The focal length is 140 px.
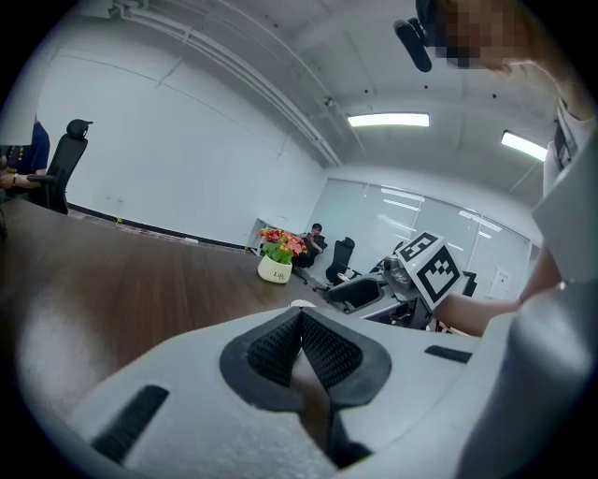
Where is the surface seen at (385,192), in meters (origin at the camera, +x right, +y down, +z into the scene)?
(1.655, -0.872, 2.369)

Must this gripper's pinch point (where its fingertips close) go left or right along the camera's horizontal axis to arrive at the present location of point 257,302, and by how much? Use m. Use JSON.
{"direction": "left", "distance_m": 0.116}

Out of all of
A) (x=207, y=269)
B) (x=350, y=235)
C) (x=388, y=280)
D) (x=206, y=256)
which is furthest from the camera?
(x=350, y=235)

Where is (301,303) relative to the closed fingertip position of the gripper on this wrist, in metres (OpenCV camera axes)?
(-0.003, 0.076, 0.152)

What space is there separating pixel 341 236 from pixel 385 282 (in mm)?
2715

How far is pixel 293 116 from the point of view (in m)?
1.996

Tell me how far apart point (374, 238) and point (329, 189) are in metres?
1.585

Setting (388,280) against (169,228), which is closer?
(388,280)

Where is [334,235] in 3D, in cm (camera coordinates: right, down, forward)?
(74.7, -5.5, 291.5)

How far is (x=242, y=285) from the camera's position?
1.256ft

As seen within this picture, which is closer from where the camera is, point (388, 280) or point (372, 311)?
point (372, 311)

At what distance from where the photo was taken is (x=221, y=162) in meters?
1.972

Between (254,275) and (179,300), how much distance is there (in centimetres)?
26.9

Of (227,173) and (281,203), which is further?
(281,203)

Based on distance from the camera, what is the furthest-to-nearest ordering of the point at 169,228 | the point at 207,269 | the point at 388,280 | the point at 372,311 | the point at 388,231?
the point at 388,231 > the point at 169,228 > the point at 207,269 > the point at 388,280 > the point at 372,311

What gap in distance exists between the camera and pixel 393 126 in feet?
6.737

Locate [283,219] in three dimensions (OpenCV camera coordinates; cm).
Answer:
(-28.6, -35.2, 264.1)

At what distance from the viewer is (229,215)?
2.395 metres

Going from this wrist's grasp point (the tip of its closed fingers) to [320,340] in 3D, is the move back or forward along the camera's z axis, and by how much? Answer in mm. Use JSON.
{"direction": "back", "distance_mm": 31}

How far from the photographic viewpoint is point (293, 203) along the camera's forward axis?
317.3 centimetres

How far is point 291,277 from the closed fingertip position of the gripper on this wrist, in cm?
50.7

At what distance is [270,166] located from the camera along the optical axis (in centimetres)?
254.8

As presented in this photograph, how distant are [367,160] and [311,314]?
350.7 centimetres

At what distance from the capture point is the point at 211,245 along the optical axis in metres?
2.267

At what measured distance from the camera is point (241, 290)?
0.358 m

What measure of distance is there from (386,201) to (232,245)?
10.060 ft

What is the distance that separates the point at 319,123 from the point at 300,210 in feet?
6.658
